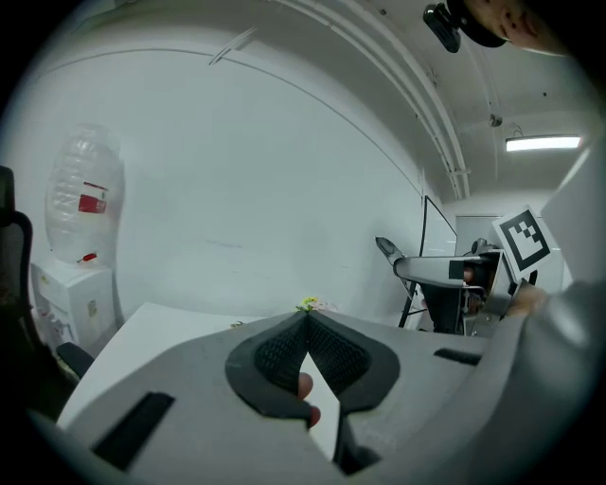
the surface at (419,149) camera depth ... 163 cm
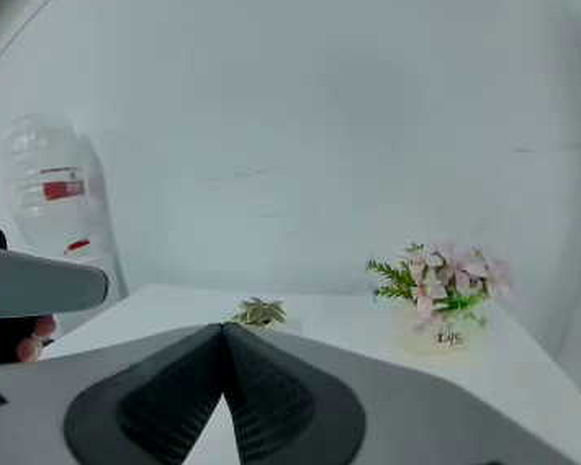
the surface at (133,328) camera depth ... 46 cm
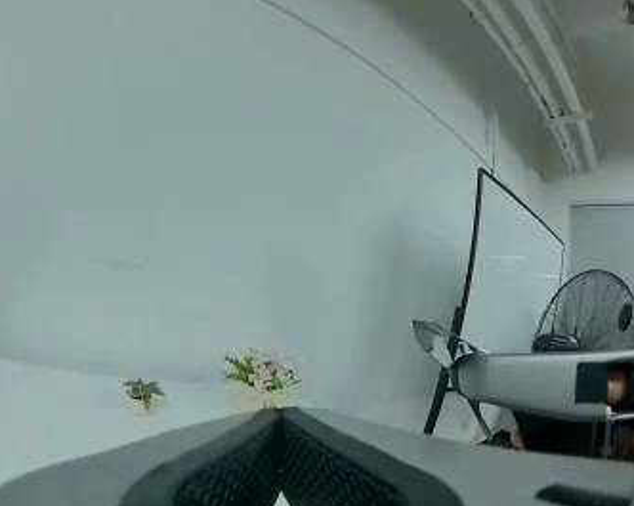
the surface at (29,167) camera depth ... 54 cm
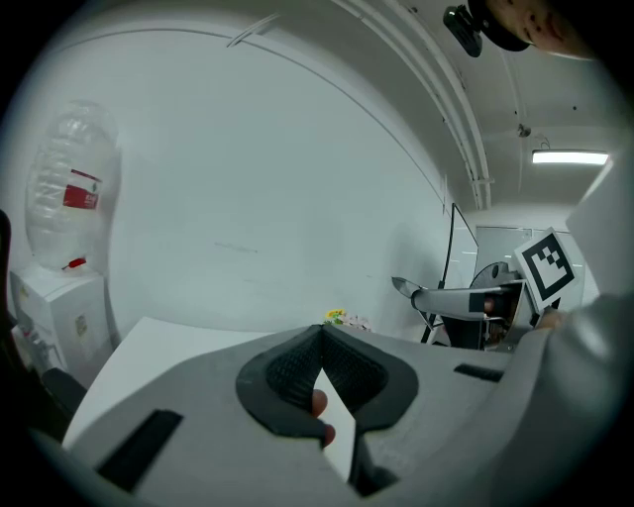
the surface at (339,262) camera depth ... 76 cm
